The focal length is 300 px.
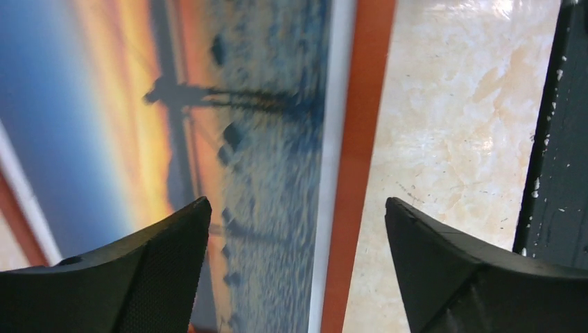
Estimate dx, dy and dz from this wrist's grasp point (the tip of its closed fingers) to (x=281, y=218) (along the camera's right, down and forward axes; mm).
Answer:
(-17, 33, 148)

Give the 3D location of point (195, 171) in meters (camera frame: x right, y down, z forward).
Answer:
(-0.103, 0.005, 0.298)

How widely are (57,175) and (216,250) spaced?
0.651 feet

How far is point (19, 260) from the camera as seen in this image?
1.219 ft

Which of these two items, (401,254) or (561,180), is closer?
(401,254)

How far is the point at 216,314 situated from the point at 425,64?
1.093ft

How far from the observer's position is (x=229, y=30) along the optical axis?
0.852ft

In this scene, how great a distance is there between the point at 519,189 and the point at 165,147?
331 mm

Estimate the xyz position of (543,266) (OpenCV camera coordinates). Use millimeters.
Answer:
(57, 23, 69)

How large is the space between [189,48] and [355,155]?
0.579ft

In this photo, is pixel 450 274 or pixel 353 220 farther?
pixel 353 220

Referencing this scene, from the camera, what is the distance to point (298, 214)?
0.293 m

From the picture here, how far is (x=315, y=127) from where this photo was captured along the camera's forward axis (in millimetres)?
268

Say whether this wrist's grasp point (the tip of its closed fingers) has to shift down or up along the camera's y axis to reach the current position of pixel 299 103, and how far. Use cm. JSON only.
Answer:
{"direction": "up", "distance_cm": 7.5}

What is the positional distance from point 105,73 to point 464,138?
1.109ft

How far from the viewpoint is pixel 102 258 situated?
0.077m

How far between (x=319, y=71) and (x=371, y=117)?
5.9cm

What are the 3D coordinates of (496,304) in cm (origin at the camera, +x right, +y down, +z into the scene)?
(4.3, 3.0, 6.4)

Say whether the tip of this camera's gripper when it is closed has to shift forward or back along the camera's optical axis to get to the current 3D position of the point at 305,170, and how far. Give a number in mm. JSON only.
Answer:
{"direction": "forward", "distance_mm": 130}

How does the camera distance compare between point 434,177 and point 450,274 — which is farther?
point 434,177

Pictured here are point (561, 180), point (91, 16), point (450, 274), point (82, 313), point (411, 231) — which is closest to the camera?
point (82, 313)

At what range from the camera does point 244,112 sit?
275mm

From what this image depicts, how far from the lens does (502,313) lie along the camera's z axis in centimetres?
6.3

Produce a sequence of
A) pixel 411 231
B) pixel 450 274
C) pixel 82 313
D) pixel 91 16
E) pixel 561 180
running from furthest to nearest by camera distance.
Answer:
pixel 91 16 → pixel 561 180 → pixel 411 231 → pixel 450 274 → pixel 82 313

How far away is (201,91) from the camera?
27.6 centimetres

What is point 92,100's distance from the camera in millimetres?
297

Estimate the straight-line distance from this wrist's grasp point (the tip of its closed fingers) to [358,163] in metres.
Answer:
0.135
